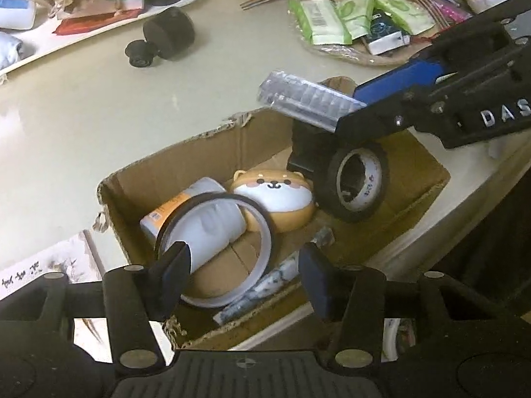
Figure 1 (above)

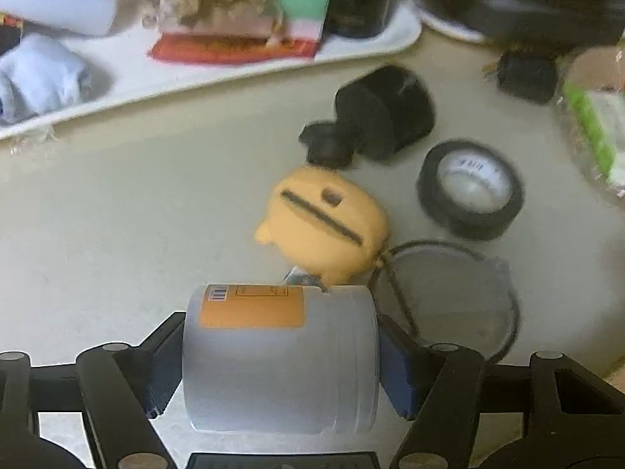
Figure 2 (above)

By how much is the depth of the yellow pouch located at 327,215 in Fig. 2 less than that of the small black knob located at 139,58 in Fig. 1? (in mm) 163 millimetres.
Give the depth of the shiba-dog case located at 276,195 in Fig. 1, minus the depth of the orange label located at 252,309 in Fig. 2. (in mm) 134 millimetres.
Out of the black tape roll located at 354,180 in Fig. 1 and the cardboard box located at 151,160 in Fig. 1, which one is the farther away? The black tape roll.
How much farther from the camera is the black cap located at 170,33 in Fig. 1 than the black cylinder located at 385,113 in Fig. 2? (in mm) 126 millimetres.
